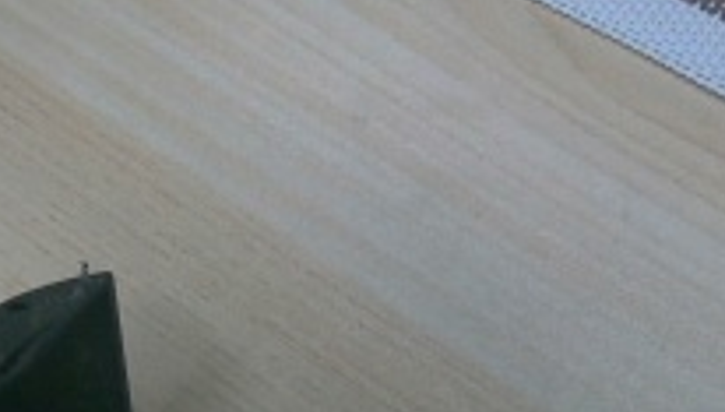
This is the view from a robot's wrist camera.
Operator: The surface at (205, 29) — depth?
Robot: About 168 millimeters.
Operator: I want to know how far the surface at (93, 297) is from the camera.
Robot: About 86 millimeters.
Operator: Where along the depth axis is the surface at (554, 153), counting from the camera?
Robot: About 146 millimeters.
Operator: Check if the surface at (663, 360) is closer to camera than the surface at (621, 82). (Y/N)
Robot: Y.
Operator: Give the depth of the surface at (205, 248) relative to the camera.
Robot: About 144 millimeters.
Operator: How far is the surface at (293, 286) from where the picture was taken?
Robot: About 139 millimeters.
